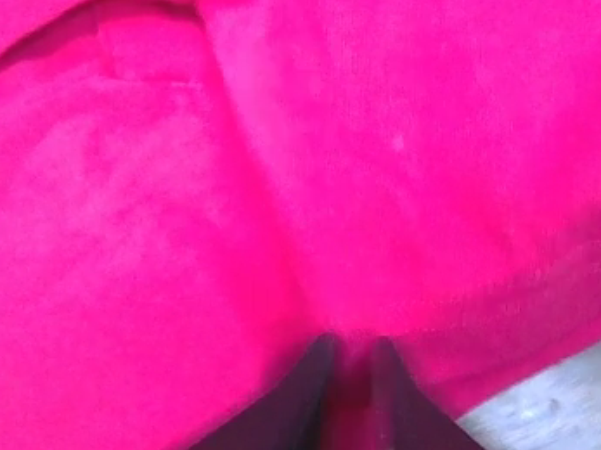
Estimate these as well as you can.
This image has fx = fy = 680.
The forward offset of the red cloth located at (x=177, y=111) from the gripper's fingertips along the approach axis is 4 cm.
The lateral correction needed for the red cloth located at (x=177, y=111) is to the left.
